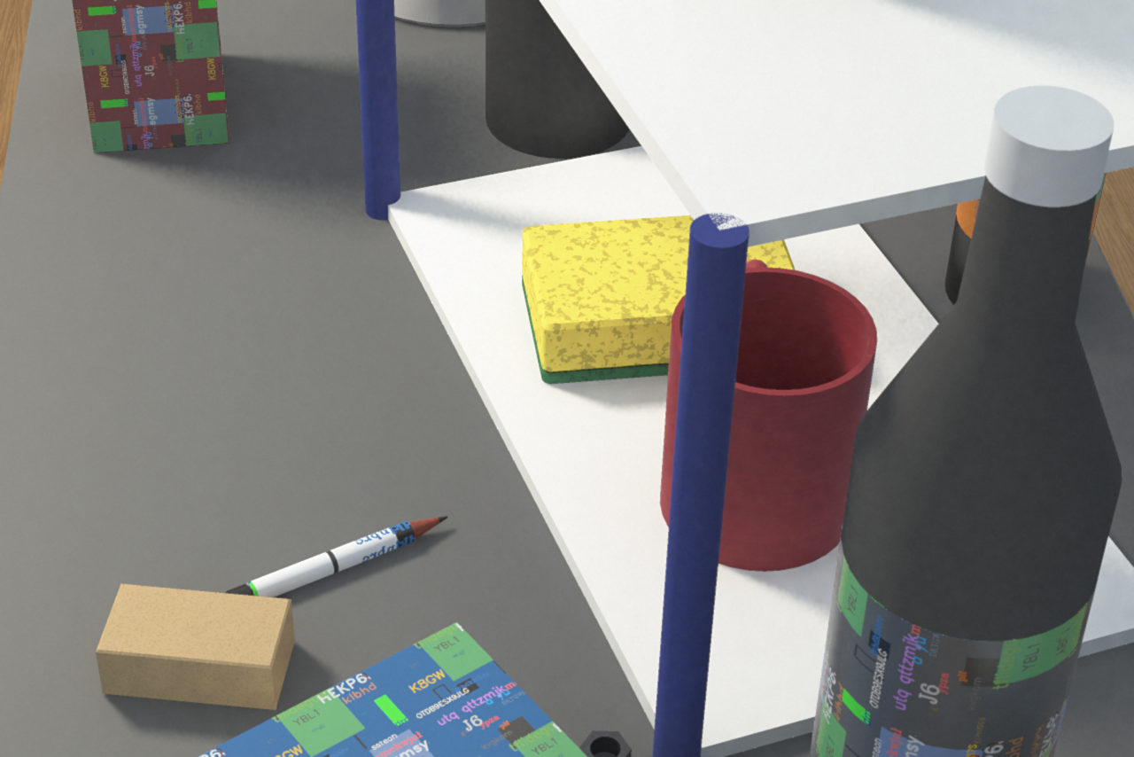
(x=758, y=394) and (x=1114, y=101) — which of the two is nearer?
(x=1114, y=101)

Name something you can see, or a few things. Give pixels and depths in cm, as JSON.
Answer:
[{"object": "pen", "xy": [337, 559], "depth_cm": 83.3}, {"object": "bottle", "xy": [982, 478], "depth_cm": 58.4}]

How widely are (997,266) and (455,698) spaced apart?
280mm

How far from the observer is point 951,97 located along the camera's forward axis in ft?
2.205

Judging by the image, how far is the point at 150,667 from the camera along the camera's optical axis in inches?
30.52

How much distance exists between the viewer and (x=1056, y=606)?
610 mm

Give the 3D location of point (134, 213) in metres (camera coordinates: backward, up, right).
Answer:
(-1.018, 0.078, -0.204)

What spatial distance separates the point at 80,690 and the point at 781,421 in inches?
10.79

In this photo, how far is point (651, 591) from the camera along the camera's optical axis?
82.2cm

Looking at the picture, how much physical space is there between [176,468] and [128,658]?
12.6cm

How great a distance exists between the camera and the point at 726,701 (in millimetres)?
781

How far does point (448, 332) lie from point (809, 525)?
20.9cm

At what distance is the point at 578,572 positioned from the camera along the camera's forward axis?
83.2 centimetres

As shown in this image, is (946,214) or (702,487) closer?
(702,487)

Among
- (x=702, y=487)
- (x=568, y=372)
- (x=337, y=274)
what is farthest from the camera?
(x=337, y=274)

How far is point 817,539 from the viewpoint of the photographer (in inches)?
32.65

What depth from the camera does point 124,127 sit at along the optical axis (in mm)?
1049

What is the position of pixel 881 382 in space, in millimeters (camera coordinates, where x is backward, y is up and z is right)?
(-921, -2, 134)
